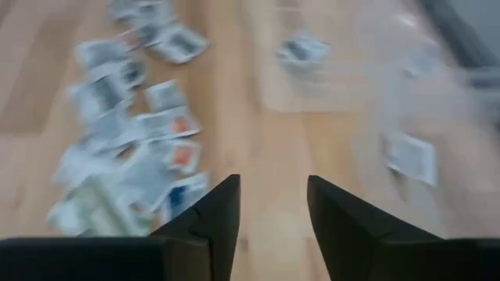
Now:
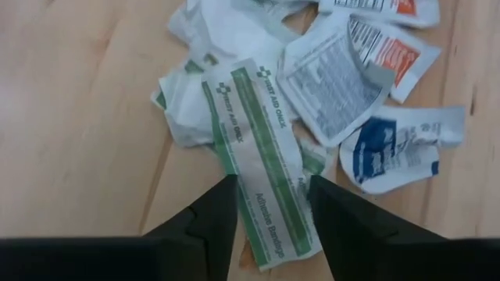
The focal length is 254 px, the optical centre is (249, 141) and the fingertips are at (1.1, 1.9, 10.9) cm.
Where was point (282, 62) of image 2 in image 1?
[117, 178]
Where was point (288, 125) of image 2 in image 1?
[125, 208]
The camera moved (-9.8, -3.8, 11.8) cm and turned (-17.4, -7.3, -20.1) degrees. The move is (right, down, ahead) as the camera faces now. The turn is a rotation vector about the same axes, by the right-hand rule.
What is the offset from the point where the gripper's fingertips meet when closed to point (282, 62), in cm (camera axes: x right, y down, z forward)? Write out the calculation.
In image 1: (117, 178)
Lens distortion: small
With the camera's turn undone = (117, 178) rotated by (17.4, 7.3, 20.1) degrees = (161, 61)
Parallax in x = 161 - 282 = -121 px
Pixels from centre = 161 - 249 = -88 px
Depth = (focal length * move right - pixels from centre * move ahead) / parallax = (254 * (-9.8) - (-88) * 11.8) / (-121) = (-2489.2 - (-1038.4)) / (-121) = -1450.8 / (-121) = 12.0 cm
Right of the camera = (x - centre x) * depth / focal length = (282 - 249) * 12.0 / 254 = 1.6 cm
Down from the camera = (y - centre y) * depth / focal length = (62 - 141) * 12.0 / 254 = -3.7 cm
Offset = (right, down, depth) - fingertips = (1.6, -3.7, 12.0) - (1.1, 1.9, 10.9) = (0.5, -5.6, 1.1) cm
Between the fingers? no
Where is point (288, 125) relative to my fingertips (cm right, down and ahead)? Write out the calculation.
In image 1: (125, 208)
Lens distortion: small
With the camera's turn undone = (125, 208) rotated by (17.4, 7.3, 20.1) degrees = (162, 91)
Parallax in x = 162 - 288 = -126 px
Pixels from centre = 162 - 249 = -87 px
Depth = (focal length * move right - pixels from centre * move ahead) / parallax = (254 * (-9.8) - (-87) * 11.8) / (-126) = (-2489.2 - (-1026.6)) / (-126) = -1462.6 / (-126) = 11.6 cm
Right of the camera = (x - centre x) * depth / focal length = (288 - 249) * 11.6 / 254 = 1.8 cm
Down from the camera = (y - centre y) * depth / focal length = (125 - 141) * 11.6 / 254 = -0.7 cm
Offset = (right, down, depth) - fingertips = (1.8, -0.7, 11.6) - (1.1, 1.9, 10.9) = (0.7, -2.6, 0.7) cm
Between the fingers? no
